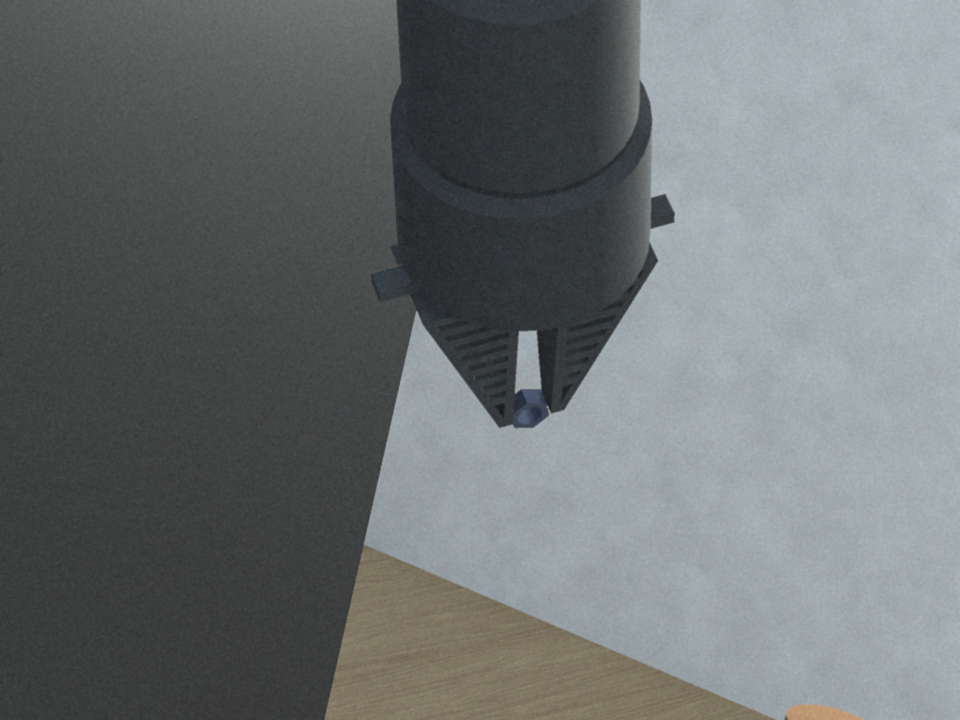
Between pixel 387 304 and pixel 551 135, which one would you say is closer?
pixel 551 135

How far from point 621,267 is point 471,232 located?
0.187 feet

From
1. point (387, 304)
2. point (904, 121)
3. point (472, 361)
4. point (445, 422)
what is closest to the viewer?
point (472, 361)

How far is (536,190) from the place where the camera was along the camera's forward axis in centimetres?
115.8

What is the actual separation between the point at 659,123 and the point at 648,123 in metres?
2.598

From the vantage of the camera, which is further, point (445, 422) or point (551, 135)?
point (445, 422)

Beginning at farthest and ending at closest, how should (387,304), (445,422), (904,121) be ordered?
(445,422), (904,121), (387,304)

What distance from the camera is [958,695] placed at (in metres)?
3.697

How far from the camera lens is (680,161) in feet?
12.361

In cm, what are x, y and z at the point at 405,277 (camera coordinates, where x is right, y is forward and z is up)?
(-2.4, 122.5, 2.6)

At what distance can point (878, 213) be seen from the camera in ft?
12.031

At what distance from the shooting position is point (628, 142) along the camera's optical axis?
1.174 meters

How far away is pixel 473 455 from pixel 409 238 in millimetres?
2741

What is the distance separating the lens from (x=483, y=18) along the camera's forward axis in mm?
1101

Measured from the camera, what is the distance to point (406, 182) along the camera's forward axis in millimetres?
1180

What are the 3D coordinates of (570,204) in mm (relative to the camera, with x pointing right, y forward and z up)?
(28, 1163, 47)

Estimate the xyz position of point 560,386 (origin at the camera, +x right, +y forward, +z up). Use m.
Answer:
(0.027, 1.285, -0.009)

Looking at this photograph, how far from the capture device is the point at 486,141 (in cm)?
114.2

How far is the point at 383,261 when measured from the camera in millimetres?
1578

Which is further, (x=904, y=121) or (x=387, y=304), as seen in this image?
(x=904, y=121)

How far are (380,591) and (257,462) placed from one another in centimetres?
234.8

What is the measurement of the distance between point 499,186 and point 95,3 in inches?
11.36

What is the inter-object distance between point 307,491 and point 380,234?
0.113 meters
